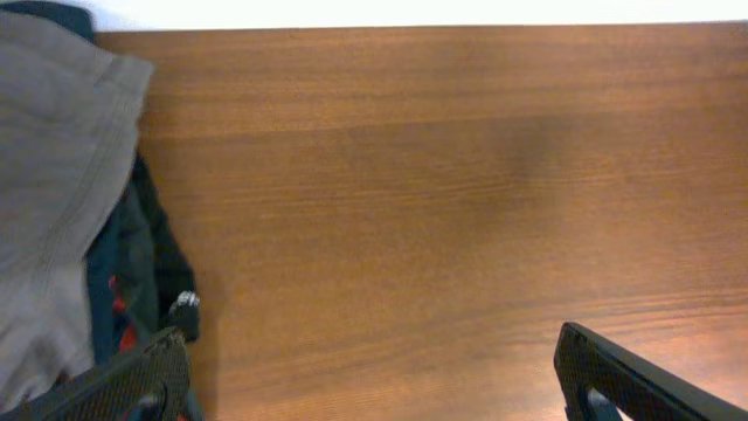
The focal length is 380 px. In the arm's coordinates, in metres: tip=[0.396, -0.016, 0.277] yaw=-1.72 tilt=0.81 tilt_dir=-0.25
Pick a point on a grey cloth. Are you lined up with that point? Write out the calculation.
Grey cloth: pixel (74, 87)
Where the gripper would land, going straight down: (338, 347)
Error right in the image ≈ -0.257 m
Error up in the image ≈ 0.223 m
Image right, in the arm's axes = (cos(yaw), sin(yaw)) = (cos(-1.72), sin(-1.72)) = (-0.149, -0.989)
Image up, in the arm's axes = (-sin(yaw), cos(yaw)) = (0.989, -0.149)
Move = error right × image right + error up × image up = -0.257 × (-0.149, -0.989) + 0.223 × (0.989, -0.149) = (0.259, 0.221) m
New position = tip + move = (0.396, -0.016) + (0.259, 0.221) = (0.655, 0.205) m
Distance to move = √(0.259² + 0.221²) = 0.340 m
Lined up (within 0.02 m)? 0.340 ≥ 0.02, so no
